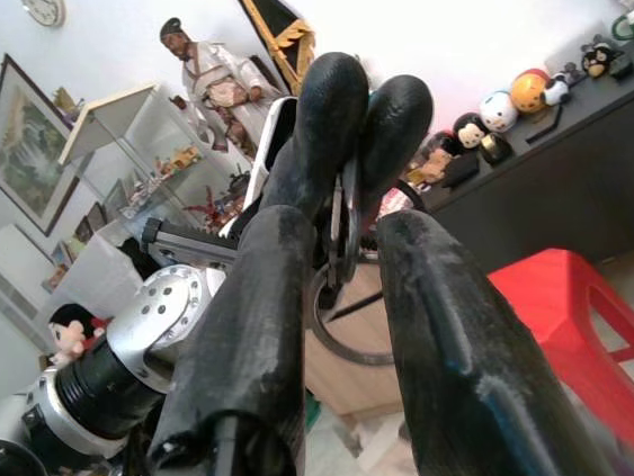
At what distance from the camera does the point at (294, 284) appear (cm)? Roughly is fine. 7
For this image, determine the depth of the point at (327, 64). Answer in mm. 112
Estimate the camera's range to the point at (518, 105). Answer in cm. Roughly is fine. 110
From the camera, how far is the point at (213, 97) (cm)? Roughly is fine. 140
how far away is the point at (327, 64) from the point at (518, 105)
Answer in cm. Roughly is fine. 115
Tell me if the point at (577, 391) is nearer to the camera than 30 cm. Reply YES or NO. NO
